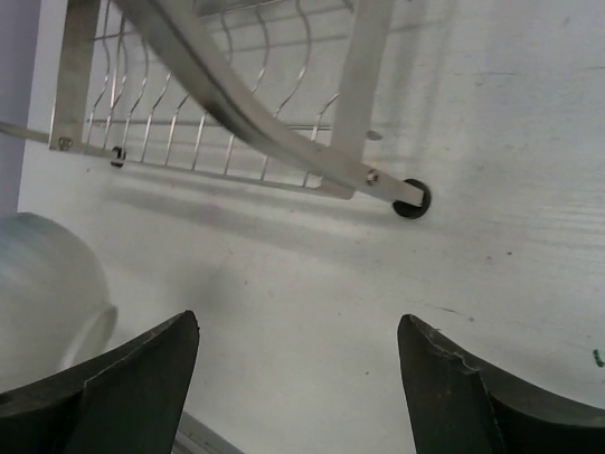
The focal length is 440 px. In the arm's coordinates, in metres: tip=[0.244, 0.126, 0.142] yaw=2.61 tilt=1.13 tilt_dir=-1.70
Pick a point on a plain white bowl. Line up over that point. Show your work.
Plain white bowl: at (36, 310)
Where the gripper would land: (450, 322)
Offset right in the image ≈ -0.155 m
Offset up in the image ≈ 0.005 m
Image right, in the arm's axes = (cos(yaw), sin(yaw)) = (cos(2.61), sin(2.61)) = (-0.862, 0.507)
Image up, in the arm's axes = (-sin(yaw), cos(yaw)) = (-0.507, -0.862)
Move = offset right × image right + offset up × image up = -0.155 × (-0.862, 0.507) + 0.005 × (-0.507, -0.862) = (0.131, -0.083) m
Target = tip + move = (0.244, 0.126) + (0.131, -0.083) = (0.375, 0.043) m
Length of the move = √(0.131² + (-0.083)²) = 0.155 m
Already lined up (within 0.02 m)? 0.155 ≥ 0.02, so no
